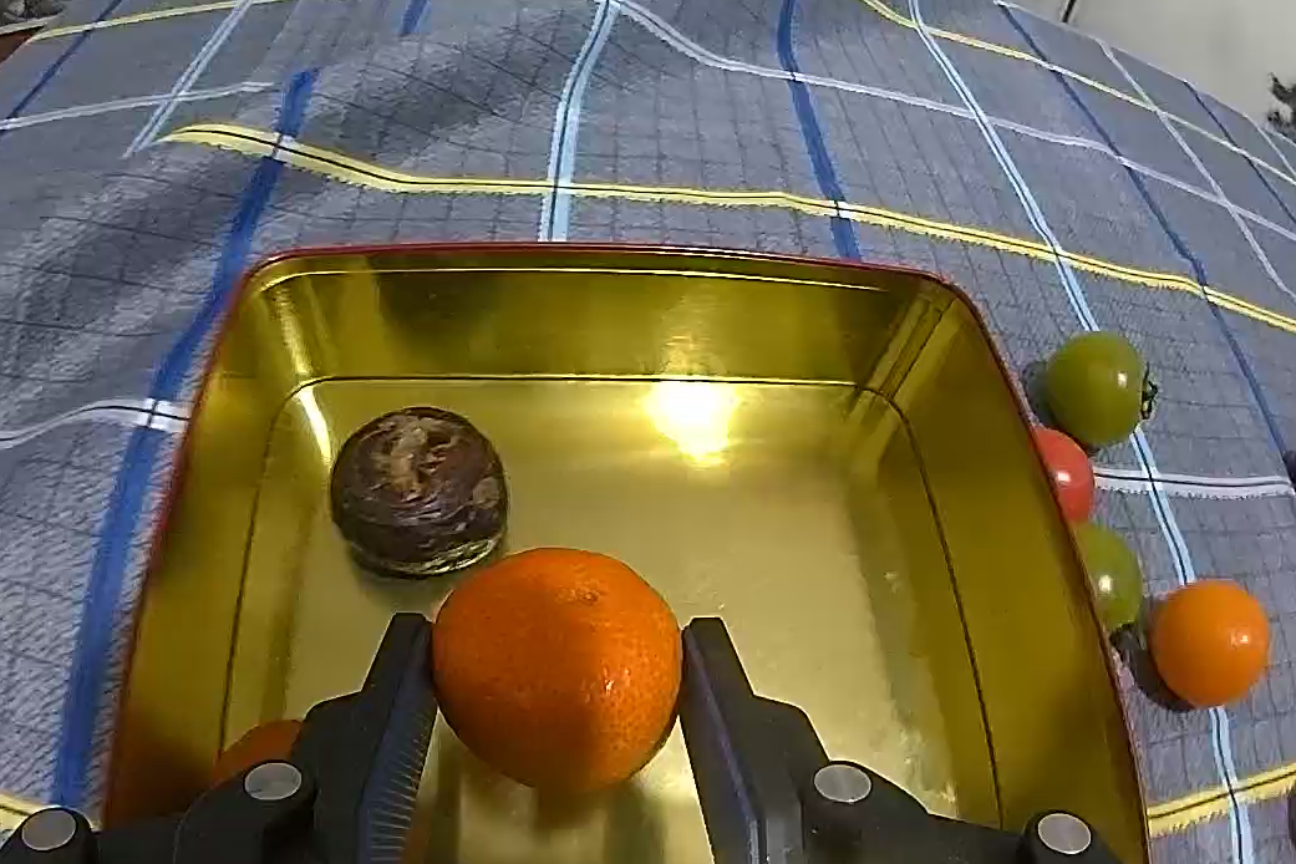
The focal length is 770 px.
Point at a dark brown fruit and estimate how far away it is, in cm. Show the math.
Position in the image: (418, 489)
Edge pixels: (329, 508), (505, 479)
Span in the image = sqrt((505 - 329)**2 + (508 - 479)**2) = 178 px
Physical span ~ 3.8 cm
Distance = focal length * physical span / span in the image = 770 * 3.8 / 178 = 16.4 cm
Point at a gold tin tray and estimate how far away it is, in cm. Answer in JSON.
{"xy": [1025, 468], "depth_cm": 14.4}
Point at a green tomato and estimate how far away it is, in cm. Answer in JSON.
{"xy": [1097, 385], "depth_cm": 18.6}
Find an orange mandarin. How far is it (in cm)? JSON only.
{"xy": [557, 664], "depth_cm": 10.0}
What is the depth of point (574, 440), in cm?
19.5
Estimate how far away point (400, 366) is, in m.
0.20
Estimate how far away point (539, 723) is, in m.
0.10
